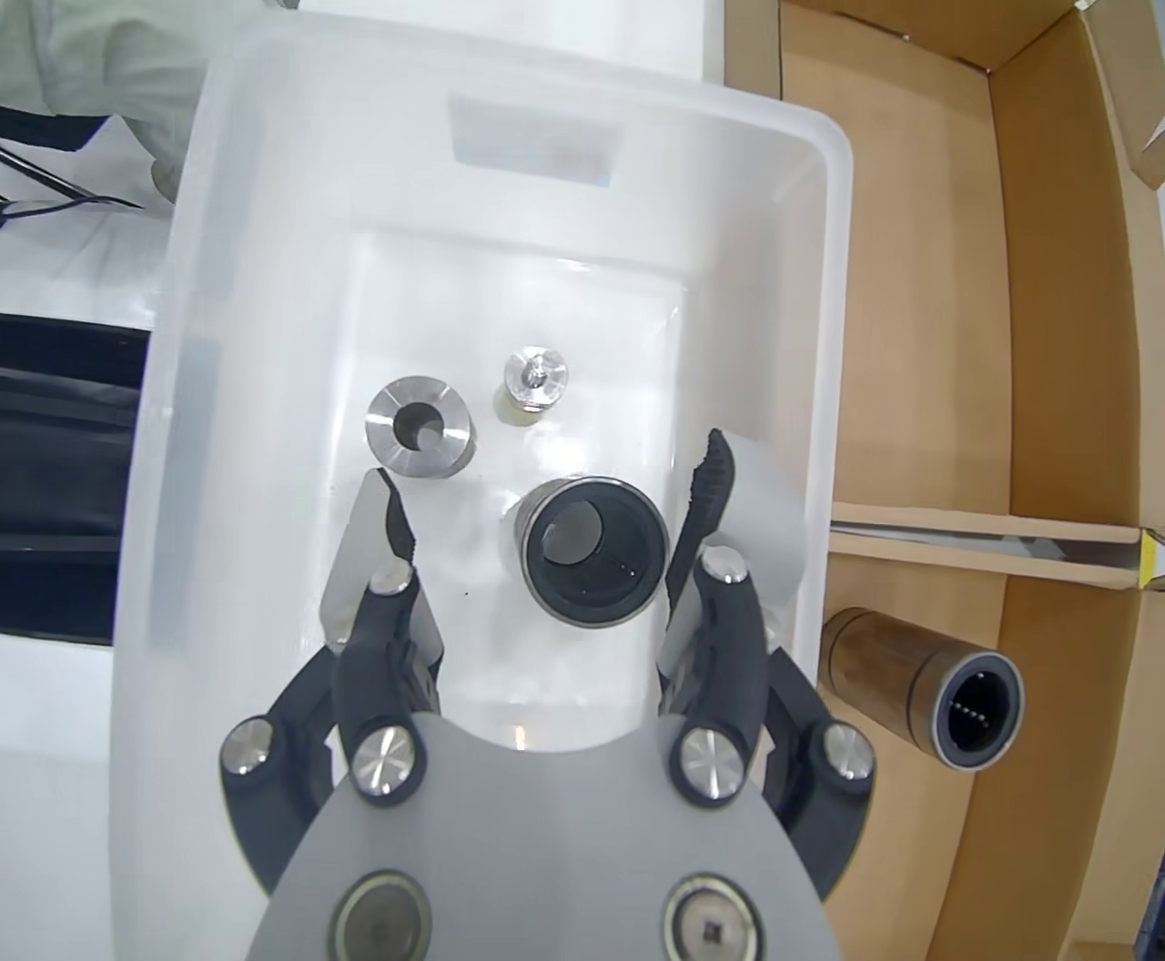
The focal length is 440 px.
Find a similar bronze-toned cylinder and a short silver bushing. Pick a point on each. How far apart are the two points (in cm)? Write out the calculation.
Similar bronze-toned cylinder: pixel (920, 689), depth: about 16.9 cm
Short silver bushing: pixel (419, 427), depth: about 16.8 cm
Difference in the image plane: about 22.8 cm
Depth difference = 16.9 - 16.8 = 0.1 cm
Total distance = sqrt(difference in the image plane^2 + depth difference^2) = sqrt(22.8^2 + 0.1^2) = 22.8 cm
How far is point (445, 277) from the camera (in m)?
0.214
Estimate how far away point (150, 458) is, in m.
0.117
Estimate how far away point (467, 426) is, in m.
0.164
